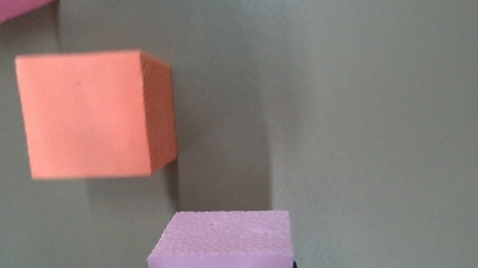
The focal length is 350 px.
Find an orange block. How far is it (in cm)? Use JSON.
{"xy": [98, 108], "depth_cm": 16.9}
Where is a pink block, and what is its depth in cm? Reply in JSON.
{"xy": [220, 265], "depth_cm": 12.9}
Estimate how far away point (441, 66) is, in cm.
21.7
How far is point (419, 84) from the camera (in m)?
0.220
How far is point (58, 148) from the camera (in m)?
0.173
